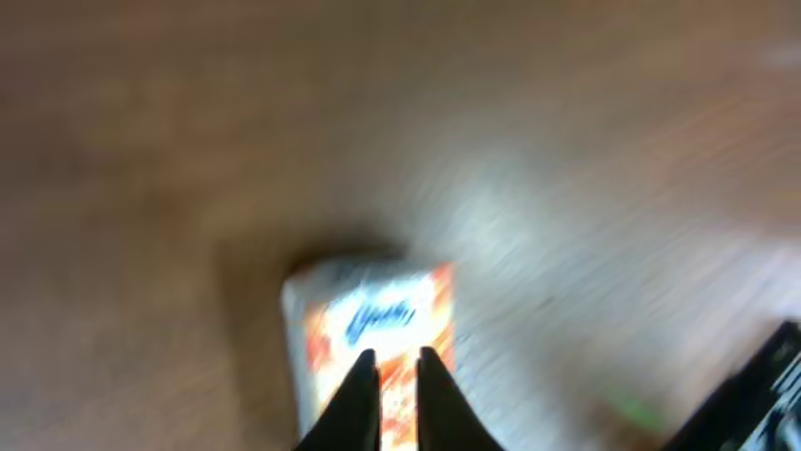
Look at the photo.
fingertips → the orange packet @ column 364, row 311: 2.9 centimetres.
